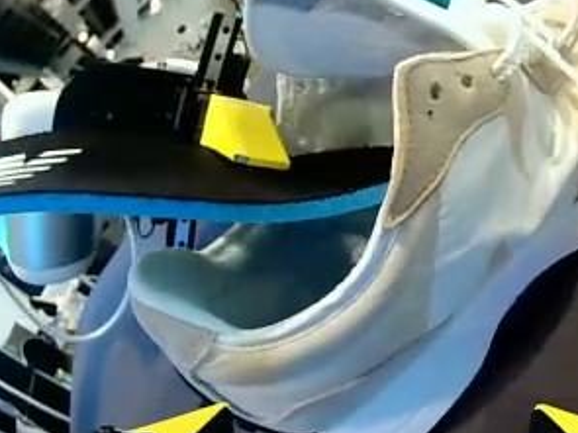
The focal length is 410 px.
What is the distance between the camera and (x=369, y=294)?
114 mm

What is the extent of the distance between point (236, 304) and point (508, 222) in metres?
0.099

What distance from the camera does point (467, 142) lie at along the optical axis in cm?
11.6

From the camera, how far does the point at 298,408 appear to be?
131 mm

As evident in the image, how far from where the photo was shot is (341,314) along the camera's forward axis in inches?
4.51

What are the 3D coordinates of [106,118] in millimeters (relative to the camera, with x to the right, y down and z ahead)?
(-101, -54, 206)

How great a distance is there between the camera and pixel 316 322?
11.5 cm

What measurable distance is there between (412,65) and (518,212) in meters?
0.063

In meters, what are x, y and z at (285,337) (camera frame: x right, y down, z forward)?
(-0.002, 0.035, 0.117)

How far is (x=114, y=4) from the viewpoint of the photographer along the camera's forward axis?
20.342ft

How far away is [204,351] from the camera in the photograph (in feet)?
0.397

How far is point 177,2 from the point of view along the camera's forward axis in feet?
21.161

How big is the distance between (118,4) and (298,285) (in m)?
7.835

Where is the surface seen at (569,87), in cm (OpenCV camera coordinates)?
(10.6, -5.5, 12.9)

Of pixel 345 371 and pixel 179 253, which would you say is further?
pixel 179 253

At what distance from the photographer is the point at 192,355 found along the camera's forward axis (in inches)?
4.84

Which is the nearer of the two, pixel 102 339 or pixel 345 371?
pixel 345 371

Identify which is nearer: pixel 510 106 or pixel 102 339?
pixel 510 106

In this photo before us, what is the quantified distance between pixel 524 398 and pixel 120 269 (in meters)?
0.747

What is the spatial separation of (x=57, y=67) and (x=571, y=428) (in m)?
8.031

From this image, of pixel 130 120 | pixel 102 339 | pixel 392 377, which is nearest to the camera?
pixel 392 377

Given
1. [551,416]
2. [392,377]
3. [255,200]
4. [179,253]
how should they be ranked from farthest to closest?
[179,253] → [392,377] → [255,200] → [551,416]

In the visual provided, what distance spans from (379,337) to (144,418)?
0.320 m
